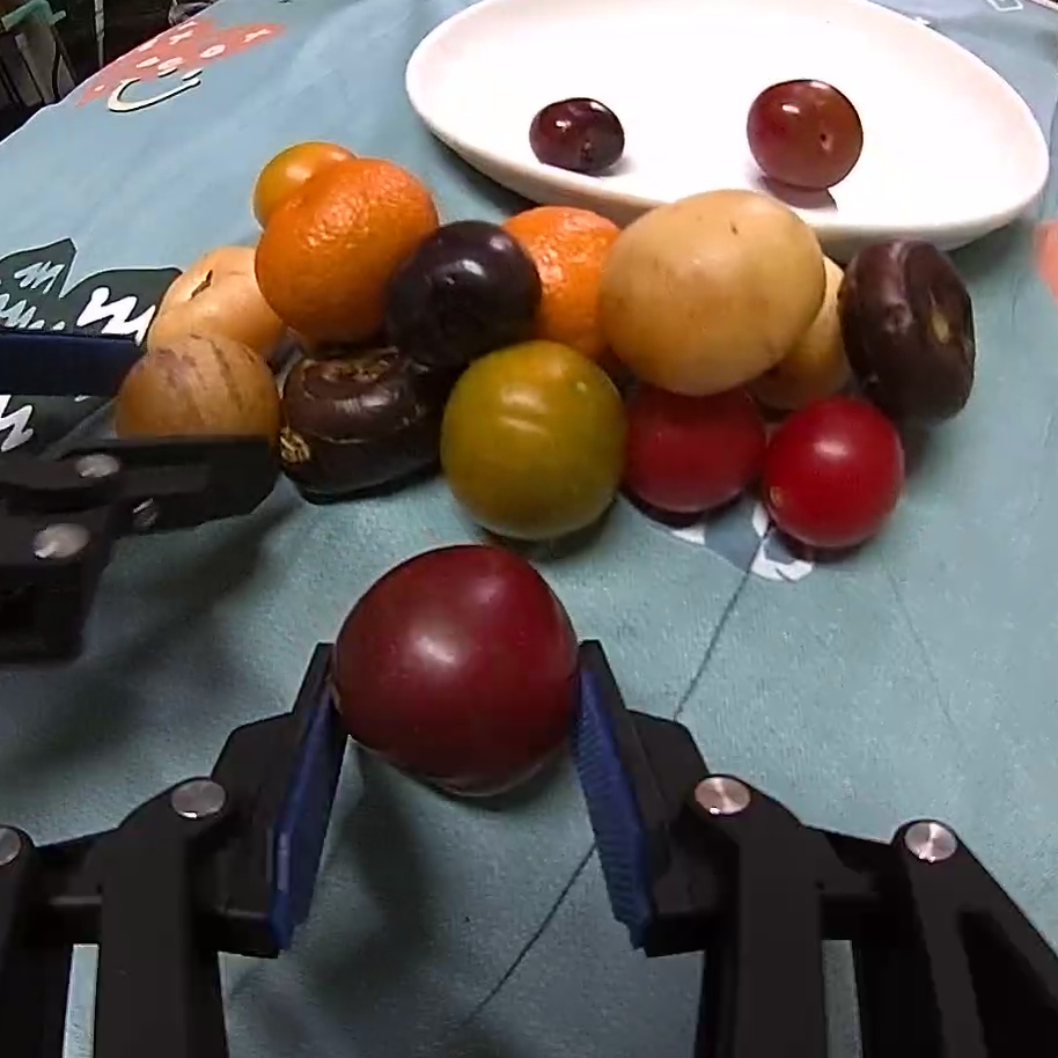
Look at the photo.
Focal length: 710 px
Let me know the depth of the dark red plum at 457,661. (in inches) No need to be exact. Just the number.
4
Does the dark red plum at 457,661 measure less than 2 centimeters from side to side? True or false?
false
